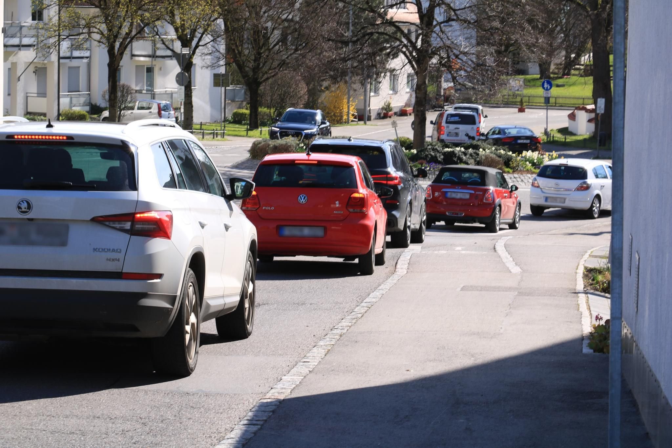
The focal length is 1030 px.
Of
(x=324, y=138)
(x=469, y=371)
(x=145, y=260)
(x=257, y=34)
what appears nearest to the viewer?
(x=145, y=260)

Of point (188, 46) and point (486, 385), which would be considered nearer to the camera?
point (486, 385)

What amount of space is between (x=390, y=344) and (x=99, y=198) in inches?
124

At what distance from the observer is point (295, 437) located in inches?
223

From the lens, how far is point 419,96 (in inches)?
1505

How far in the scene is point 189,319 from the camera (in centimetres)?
703

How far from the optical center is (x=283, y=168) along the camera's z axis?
13.3m

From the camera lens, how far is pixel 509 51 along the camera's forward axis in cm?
3816

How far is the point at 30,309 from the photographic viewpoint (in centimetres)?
632

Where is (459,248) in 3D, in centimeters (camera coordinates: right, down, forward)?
(223, 45, 1852)

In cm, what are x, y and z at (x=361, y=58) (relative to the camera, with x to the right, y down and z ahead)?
(90, -585, 3634)

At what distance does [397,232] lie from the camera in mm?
17953

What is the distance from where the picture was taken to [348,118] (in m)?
69.1

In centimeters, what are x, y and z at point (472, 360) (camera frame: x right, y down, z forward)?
(105, 105, 790)

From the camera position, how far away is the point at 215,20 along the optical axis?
1778 inches

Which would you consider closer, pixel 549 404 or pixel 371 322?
pixel 549 404

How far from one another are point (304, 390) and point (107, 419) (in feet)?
4.63

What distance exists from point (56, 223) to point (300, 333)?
3270 mm

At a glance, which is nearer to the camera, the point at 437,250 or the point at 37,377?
the point at 37,377

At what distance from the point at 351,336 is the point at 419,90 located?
97.8 feet

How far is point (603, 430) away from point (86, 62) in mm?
58194

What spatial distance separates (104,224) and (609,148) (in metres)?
48.3

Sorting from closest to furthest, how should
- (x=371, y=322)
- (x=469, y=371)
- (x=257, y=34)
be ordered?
(x=469, y=371) → (x=371, y=322) → (x=257, y=34)
